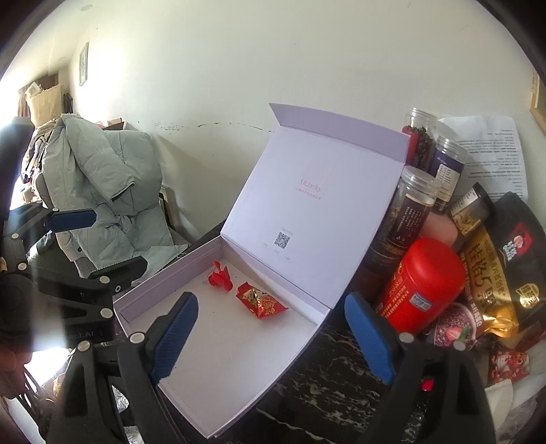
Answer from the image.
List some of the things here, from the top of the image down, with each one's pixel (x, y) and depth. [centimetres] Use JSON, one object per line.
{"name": "clear plastic jar", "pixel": [420, 125], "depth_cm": 24.0}
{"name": "clear plastic jar", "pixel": [414, 197], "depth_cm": 21.8}
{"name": "white cardboard box", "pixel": [309, 211], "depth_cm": 29.2}
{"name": "red plastic bottle", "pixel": [430, 275], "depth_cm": 19.4}
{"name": "red candy wrapper", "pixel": [222, 277], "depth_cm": 33.5}
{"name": "red candy wrapper", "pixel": [262, 305], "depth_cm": 29.1}

